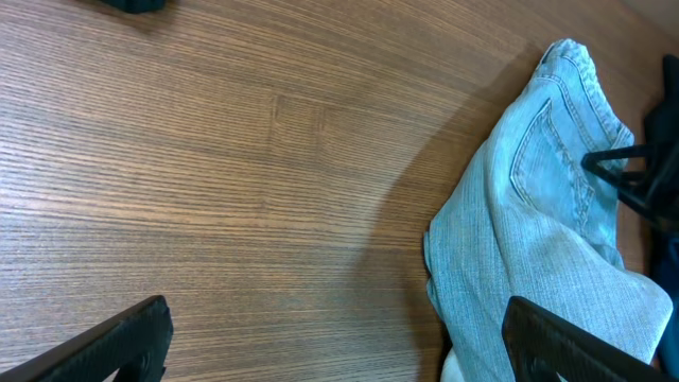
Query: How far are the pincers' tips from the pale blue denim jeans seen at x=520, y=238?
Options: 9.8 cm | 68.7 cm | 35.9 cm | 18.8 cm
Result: 18.8 cm
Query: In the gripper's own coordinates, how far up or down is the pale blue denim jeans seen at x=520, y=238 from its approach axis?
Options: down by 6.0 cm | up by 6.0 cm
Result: down by 6.0 cm
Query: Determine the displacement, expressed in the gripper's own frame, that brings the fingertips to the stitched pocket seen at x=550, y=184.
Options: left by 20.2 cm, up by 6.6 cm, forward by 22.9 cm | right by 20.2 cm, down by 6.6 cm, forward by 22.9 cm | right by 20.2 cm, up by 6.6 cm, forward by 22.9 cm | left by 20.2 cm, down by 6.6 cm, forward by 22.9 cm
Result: right by 20.2 cm, down by 6.6 cm, forward by 22.9 cm
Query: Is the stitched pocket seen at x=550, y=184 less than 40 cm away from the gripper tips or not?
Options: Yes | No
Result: Yes
